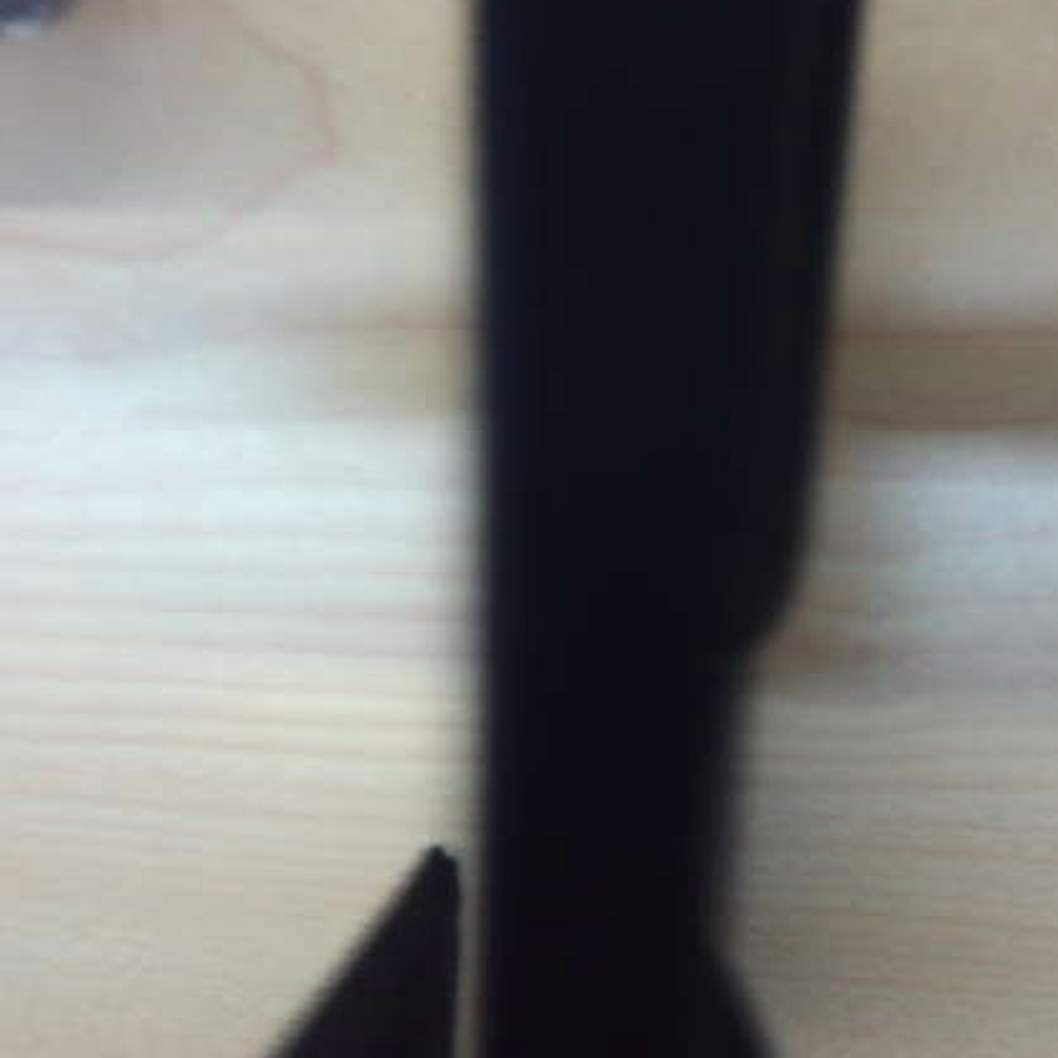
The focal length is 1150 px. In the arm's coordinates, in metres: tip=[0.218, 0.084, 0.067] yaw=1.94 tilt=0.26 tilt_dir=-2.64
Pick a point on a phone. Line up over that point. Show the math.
Phone: pixel (649, 348)
Spot straight below the gripper: (602, 673)
Gap right in the image ≈ 0.005 m
Gap up in the image ≈ 0.039 m
Image right, in the arm's axes = (cos(yaw), sin(yaw)) = (cos(1.94), sin(1.94)) = (-0.361, 0.933)
Image up, in the arm's axes = (-sin(yaw), cos(yaw)) = (-0.933, -0.361)
Move = gap right × image right + gap up × image up = 0.005 × (-0.361, 0.933) + 0.039 × (-0.933, -0.361) = (-0.038, -0.009) m
Target = tip + move = (0.218, 0.084) + (-0.038, -0.009) = (0.180, 0.075) m
Distance to move = √((-0.038)² + (-0.009)²) = 0.039 m
Already lined up (within 0.02 m)? 0.039 ≥ 0.02, so no
